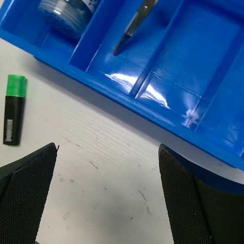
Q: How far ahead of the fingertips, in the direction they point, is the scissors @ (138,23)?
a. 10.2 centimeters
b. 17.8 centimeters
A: b
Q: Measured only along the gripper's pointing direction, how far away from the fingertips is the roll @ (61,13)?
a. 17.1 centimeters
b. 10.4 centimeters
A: a
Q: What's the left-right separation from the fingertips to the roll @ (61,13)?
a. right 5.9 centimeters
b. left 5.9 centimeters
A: b
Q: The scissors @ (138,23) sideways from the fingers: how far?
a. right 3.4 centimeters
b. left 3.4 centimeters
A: a
